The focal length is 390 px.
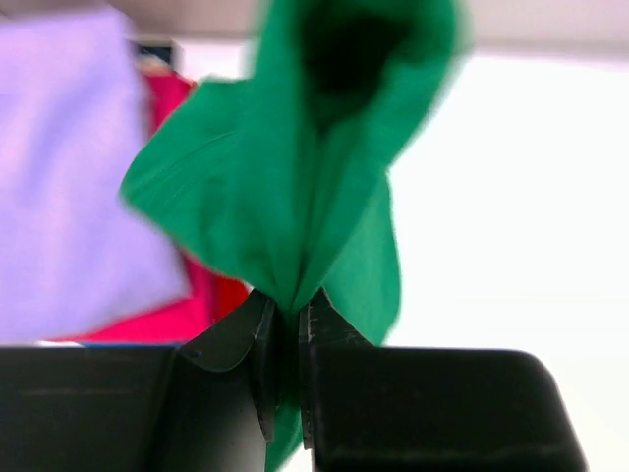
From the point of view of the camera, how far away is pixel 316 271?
0.412 feet

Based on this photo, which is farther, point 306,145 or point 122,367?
point 306,145

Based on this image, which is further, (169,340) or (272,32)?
(169,340)

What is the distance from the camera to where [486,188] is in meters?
0.341

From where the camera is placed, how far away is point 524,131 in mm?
340

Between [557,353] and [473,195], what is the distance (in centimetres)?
15.4

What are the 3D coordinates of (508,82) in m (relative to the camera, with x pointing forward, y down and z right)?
(0.343, -0.141, 0.181)

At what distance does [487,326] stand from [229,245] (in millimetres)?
280

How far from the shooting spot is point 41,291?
26.5 cm

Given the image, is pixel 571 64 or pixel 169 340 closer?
pixel 169 340

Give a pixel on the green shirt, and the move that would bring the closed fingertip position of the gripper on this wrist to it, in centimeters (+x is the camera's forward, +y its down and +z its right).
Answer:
[295,196], offset (-1.5, -3.2, 0.1)

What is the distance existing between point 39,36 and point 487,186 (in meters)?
0.362

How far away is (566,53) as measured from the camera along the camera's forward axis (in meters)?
0.338

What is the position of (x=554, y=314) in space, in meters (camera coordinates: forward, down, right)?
(0.330, 0.064, 0.214)

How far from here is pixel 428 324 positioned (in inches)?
13.43

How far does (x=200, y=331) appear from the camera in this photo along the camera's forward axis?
0.297m

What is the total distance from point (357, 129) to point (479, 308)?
0.253 metres

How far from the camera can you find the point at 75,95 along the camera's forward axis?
10.15 inches
